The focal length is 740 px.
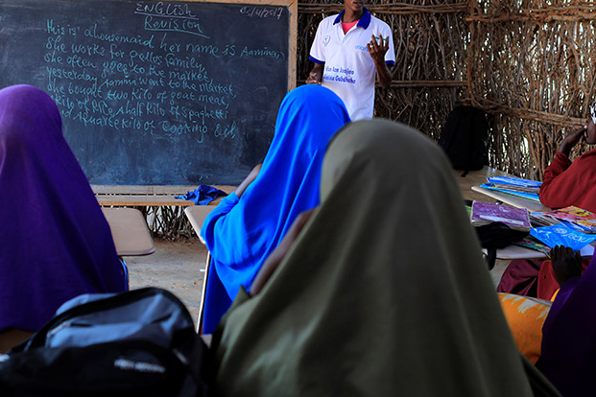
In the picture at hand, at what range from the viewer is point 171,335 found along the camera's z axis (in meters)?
1.25

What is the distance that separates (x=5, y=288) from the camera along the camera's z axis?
6.68 feet

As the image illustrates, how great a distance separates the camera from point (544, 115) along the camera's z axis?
16.6 feet

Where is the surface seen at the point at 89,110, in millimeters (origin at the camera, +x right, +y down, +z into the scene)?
(-1424, -600, 5028)

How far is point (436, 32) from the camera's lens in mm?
5793

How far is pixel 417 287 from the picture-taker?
42.8 inches

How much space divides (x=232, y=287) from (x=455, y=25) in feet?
12.8

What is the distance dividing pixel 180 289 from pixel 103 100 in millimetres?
1489

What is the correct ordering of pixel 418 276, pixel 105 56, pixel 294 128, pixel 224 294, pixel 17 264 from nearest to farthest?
1. pixel 418 276
2. pixel 17 264
3. pixel 294 128
4. pixel 224 294
5. pixel 105 56

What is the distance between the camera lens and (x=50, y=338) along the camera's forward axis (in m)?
1.23

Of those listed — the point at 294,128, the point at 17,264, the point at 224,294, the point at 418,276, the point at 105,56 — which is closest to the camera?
the point at 418,276

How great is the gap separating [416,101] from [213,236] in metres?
3.50

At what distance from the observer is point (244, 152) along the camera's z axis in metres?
5.30

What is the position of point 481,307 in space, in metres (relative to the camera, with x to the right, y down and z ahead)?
(0.28, 0.16, 1.15)

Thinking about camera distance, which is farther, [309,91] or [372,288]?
[309,91]

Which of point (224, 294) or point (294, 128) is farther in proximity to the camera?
point (224, 294)

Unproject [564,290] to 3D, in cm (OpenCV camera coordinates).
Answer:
(82, 28, 234)

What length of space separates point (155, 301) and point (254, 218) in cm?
117

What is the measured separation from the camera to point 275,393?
1.14 meters

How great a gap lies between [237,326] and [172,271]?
365 cm

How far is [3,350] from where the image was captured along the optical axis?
212 centimetres

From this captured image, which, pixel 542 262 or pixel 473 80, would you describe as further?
pixel 473 80

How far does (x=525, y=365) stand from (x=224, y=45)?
4.11 m
